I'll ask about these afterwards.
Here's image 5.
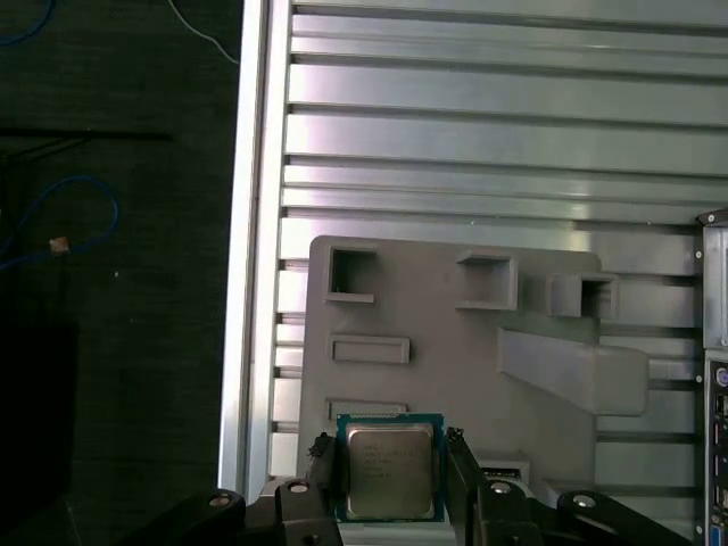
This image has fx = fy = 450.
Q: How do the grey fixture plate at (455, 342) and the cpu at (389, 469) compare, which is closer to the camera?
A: The cpu
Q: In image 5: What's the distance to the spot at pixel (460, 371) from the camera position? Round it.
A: ~33 cm
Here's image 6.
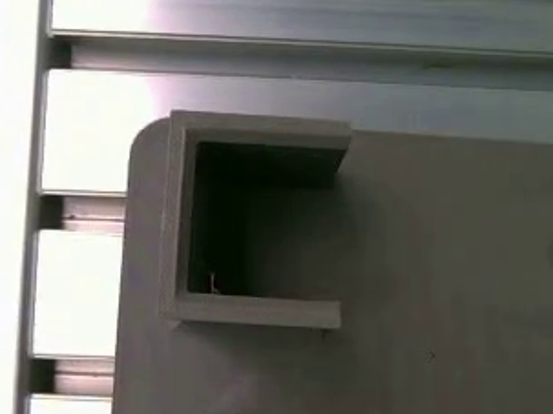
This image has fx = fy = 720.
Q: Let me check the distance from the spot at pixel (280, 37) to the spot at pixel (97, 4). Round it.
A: ~5 cm
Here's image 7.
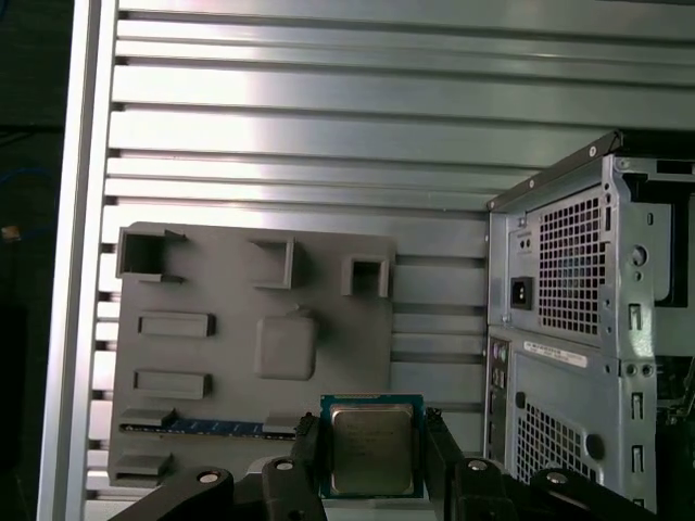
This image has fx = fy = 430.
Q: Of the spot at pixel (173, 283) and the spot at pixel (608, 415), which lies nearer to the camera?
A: The spot at pixel (608, 415)
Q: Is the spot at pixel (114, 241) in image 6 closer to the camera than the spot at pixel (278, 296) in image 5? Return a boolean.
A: True
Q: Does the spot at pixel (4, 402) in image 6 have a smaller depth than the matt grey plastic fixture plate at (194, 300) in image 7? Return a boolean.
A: True
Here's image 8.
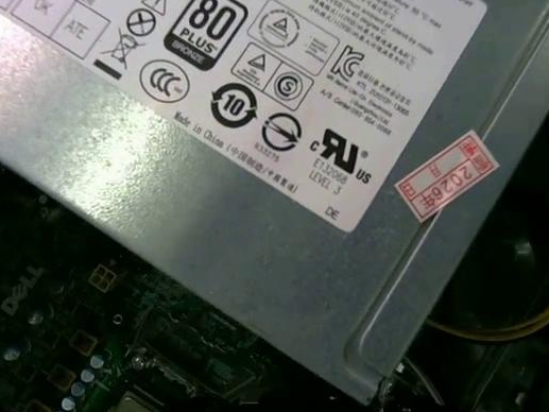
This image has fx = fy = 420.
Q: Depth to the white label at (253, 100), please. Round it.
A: ~6 cm
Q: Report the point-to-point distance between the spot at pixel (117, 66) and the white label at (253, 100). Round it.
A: ~2 cm
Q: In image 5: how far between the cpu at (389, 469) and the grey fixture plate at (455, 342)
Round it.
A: ~19 cm
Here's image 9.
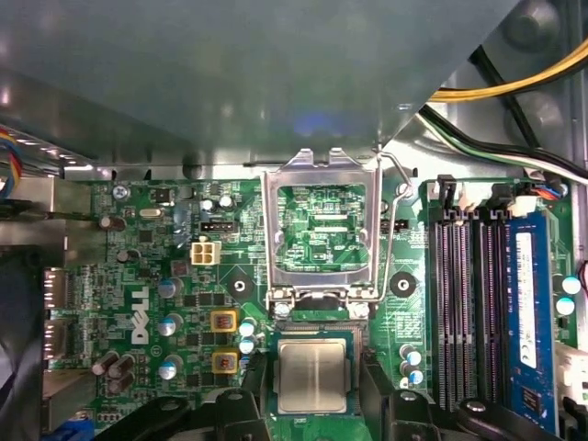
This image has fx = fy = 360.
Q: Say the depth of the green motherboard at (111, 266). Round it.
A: ~17 cm
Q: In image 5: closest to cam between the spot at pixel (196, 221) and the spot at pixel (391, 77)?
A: The spot at pixel (391, 77)
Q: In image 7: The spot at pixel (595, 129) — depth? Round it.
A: ~37 cm
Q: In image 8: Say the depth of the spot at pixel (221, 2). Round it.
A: ~6 cm
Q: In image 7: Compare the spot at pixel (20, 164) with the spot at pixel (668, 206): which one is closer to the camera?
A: The spot at pixel (668, 206)
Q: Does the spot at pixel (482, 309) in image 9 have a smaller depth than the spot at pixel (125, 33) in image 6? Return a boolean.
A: True
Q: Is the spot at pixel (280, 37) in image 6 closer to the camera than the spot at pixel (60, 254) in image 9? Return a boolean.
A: False
